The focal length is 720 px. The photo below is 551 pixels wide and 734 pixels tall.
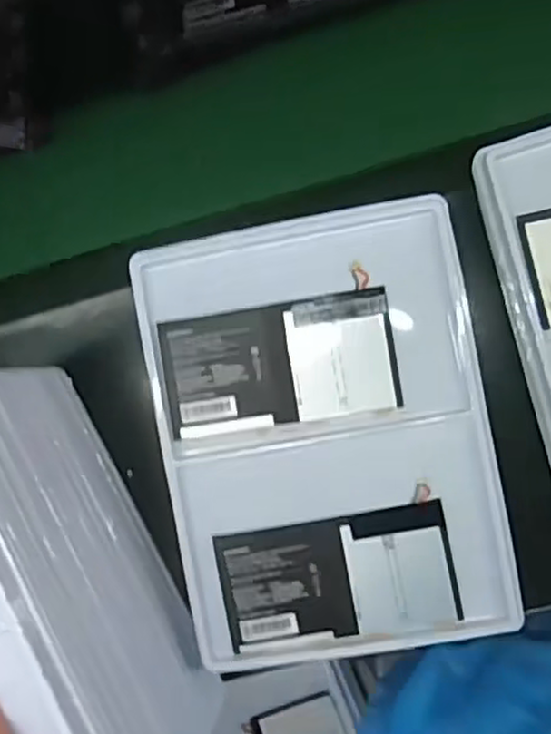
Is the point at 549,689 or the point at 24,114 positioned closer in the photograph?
the point at 549,689

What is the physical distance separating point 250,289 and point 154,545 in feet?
0.813

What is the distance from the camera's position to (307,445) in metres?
0.546

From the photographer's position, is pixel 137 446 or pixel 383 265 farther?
pixel 137 446

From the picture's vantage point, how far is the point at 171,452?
21.86 inches

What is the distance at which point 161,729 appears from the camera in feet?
1.677

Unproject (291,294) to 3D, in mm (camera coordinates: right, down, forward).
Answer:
(12, -55, 540)

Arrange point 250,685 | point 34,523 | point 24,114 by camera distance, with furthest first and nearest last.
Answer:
1. point 250,685
2. point 24,114
3. point 34,523

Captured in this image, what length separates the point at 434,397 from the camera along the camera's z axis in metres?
0.533

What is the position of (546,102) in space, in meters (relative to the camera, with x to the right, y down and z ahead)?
(0.225, -0.219, 0.588)

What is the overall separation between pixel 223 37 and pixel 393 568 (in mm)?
456

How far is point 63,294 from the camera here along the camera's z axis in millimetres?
655

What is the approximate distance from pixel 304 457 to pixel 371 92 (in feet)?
1.043

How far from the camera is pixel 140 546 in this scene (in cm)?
61.1

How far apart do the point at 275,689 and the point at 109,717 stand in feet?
1.191

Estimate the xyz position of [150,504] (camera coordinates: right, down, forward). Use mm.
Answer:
(-112, 123, 646)

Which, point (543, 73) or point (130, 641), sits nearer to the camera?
point (130, 641)

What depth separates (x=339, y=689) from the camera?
769mm

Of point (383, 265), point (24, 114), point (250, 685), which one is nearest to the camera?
point (383, 265)

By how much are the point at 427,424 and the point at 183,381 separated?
0.614 ft

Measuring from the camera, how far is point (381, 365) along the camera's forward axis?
539 mm

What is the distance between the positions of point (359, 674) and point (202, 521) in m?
0.330

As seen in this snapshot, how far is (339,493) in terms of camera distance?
545mm
